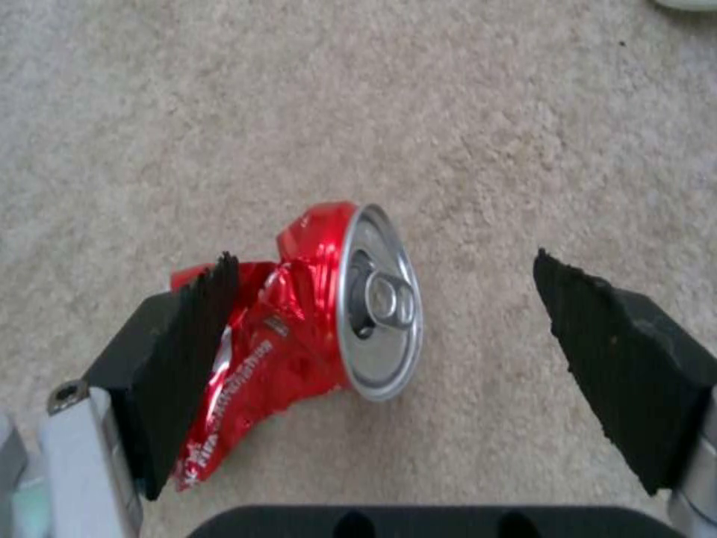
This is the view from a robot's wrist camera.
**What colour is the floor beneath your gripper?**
Light beige

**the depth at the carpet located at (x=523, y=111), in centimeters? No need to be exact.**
Approx. 20 cm

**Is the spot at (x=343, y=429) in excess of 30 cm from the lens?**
Nope

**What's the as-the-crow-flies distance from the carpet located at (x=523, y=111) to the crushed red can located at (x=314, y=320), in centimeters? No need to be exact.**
Approx. 16 cm

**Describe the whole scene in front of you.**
A crumpled red can with a silver top and pull tab lies on its side on a light beige carpet. My gripper's black fingers are open on either side, with the left one overlapping part of the can. A small part of a pale object shows at the top right corner, and the rest of the carpet is mostly bare.

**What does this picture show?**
A crushed red drink can lies on a beige carpet between the two black fingers of a gripper.

